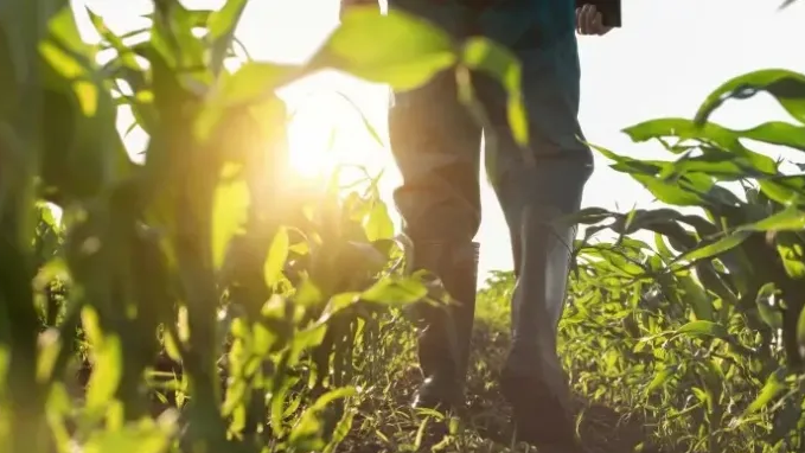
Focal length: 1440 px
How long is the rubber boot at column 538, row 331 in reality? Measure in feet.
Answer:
1.2 ft
